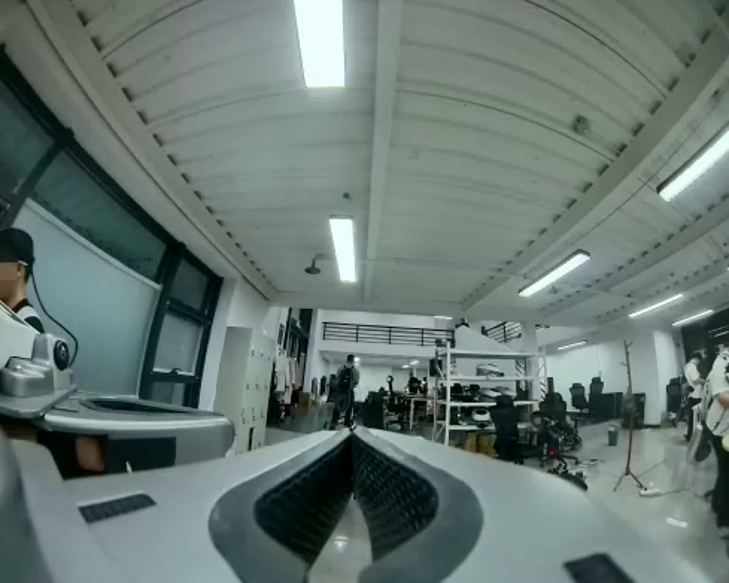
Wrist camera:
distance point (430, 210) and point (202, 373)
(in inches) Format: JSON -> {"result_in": 131}
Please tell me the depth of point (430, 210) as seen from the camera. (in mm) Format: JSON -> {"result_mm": 2119}
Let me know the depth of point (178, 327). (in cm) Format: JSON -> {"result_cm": 219}
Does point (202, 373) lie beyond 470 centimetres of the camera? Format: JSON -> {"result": false}
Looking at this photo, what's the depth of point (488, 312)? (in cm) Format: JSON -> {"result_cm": 409}
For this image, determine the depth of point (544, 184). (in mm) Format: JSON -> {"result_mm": 1591}
